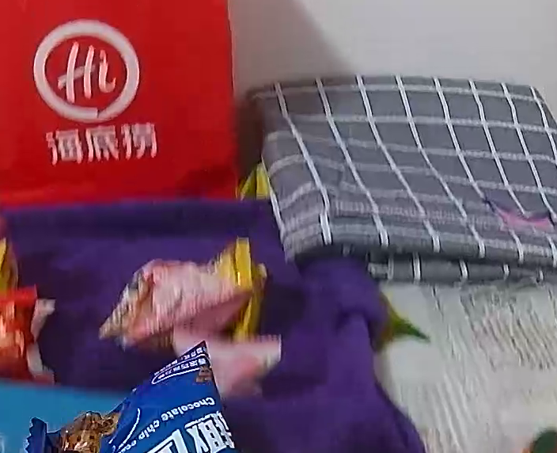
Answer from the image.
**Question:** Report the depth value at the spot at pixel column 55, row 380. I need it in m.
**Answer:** approx. 0.275 m

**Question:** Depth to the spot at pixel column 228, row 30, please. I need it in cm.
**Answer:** approx. 35.1 cm

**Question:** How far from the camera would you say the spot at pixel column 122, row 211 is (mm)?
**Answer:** approx. 403 mm

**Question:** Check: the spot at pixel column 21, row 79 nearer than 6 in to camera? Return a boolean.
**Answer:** false

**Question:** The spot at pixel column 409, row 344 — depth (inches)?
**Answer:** approx. 13.0 in

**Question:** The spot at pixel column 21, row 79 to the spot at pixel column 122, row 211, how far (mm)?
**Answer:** approx. 143 mm

